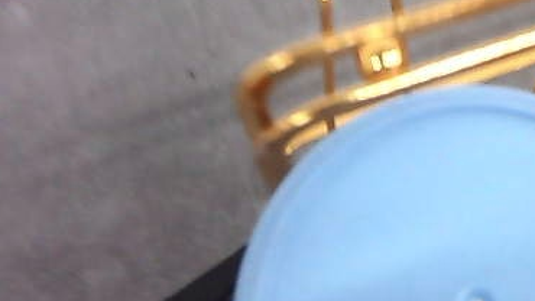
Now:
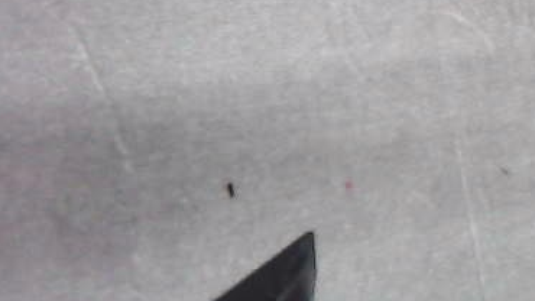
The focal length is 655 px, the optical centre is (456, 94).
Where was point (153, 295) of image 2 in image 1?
out of view
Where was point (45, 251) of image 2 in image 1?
out of view
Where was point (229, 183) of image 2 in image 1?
out of view
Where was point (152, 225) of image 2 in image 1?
out of view
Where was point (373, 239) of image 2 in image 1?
out of view
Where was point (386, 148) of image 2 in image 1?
out of view
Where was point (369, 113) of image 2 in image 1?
out of view
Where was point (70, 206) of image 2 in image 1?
out of view
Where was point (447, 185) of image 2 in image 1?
out of view
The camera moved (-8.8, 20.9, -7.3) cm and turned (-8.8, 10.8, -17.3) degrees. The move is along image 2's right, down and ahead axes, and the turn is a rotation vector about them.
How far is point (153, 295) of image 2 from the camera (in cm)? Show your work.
Match in image 1: out of view, so can't triangulate
Depth by eye ≈ 22.5 cm
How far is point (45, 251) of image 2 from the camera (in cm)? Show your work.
Match in image 1: out of view, so can't triangulate
Depth by eye ≈ 21.6 cm
